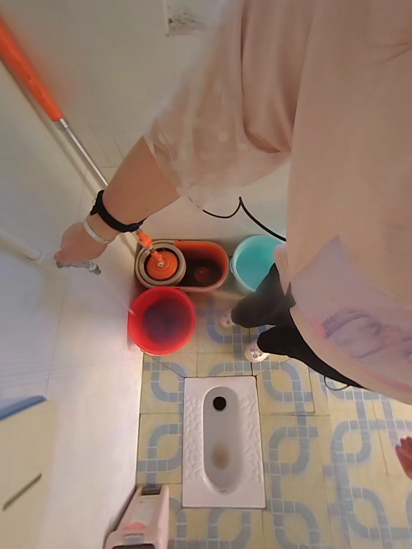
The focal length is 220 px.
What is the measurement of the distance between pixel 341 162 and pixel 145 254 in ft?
3.617

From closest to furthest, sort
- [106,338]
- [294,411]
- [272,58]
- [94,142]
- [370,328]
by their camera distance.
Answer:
[272,58], [370,328], [94,142], [106,338], [294,411]

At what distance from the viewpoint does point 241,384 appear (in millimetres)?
1287

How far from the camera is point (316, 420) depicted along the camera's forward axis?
1.247 m

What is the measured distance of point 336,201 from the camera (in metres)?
0.173

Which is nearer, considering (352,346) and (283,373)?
(352,346)

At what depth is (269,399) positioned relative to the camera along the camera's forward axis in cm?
125.5

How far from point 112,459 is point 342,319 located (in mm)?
1266

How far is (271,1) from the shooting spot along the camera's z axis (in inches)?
5.01

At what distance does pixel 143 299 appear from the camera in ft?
3.692

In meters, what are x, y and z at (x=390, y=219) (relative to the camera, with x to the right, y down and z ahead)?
(0.120, -0.036, 0.145)

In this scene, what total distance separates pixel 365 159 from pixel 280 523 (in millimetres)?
1652

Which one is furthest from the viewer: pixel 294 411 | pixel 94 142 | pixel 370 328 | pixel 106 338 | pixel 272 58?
pixel 294 411

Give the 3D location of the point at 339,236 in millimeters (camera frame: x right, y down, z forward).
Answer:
(108, -31, 180)

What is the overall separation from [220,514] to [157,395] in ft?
2.082

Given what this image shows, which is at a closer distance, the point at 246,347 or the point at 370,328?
the point at 370,328

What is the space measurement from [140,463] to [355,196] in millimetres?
1583

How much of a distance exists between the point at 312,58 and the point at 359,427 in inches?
70.78

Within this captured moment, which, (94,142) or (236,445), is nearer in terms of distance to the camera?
(94,142)

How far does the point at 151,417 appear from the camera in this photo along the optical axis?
1231 millimetres

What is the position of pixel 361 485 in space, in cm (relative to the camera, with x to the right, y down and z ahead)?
(85.0, 115.3, 121.6)

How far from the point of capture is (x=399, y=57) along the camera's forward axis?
0.113 meters

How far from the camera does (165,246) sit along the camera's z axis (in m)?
1.252
